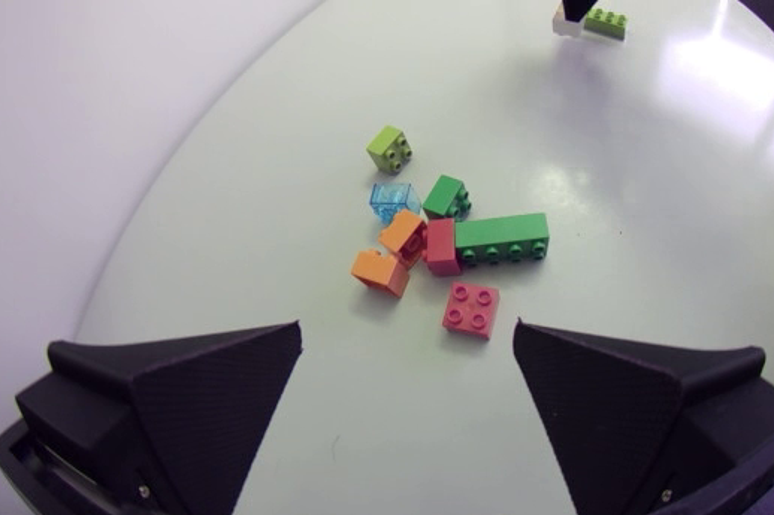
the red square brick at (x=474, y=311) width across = 3 cm
